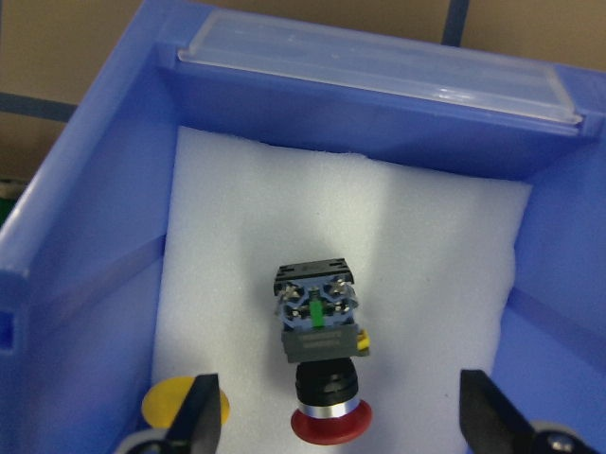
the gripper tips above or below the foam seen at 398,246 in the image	below
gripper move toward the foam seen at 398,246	3.3 cm right / 4.3 cm up / 5.8 cm forward
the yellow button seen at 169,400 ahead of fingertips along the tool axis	3.0 cm
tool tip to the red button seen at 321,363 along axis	3.0 cm
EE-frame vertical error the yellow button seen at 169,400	2.1 cm down
